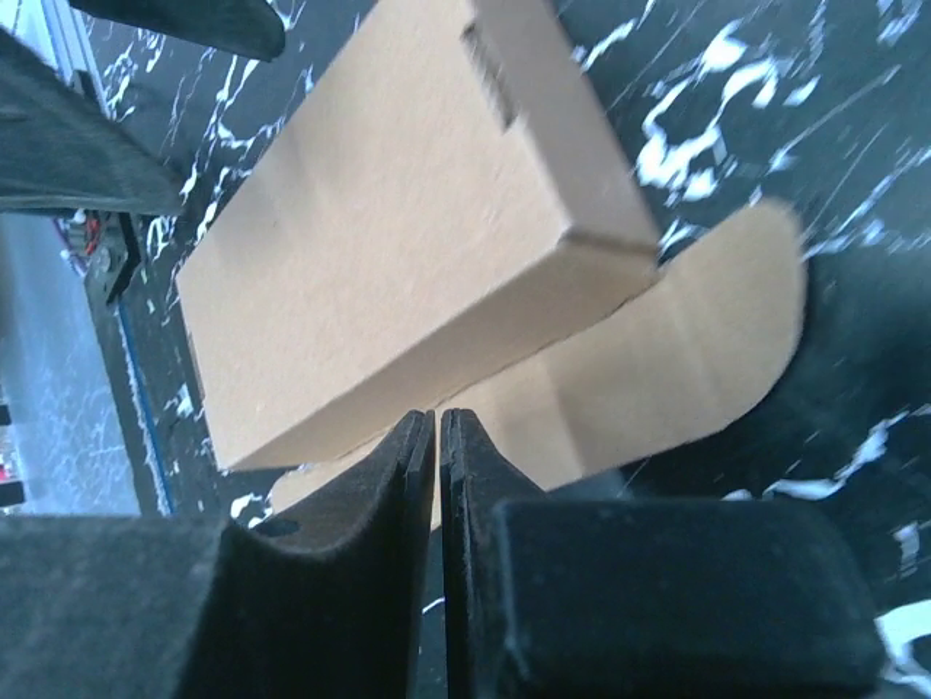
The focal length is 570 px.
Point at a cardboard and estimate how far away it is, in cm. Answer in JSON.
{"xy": [441, 219], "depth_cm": 14.5}
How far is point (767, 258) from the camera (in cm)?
14.5
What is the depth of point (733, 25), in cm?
14.7
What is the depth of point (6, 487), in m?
0.701
